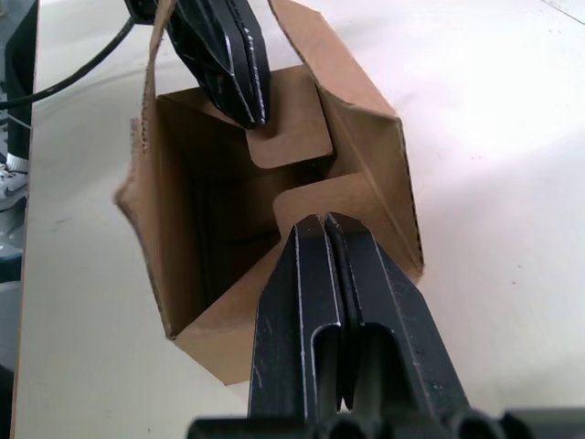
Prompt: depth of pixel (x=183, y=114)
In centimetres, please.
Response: 14.4 cm

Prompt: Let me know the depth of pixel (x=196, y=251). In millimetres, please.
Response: 142 mm

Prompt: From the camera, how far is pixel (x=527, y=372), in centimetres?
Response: 12.6 cm

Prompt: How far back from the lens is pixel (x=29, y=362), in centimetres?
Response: 16.5 cm

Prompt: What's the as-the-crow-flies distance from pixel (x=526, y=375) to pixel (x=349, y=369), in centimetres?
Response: 10.1 cm

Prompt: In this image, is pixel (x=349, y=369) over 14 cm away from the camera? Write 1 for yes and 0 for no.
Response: 0

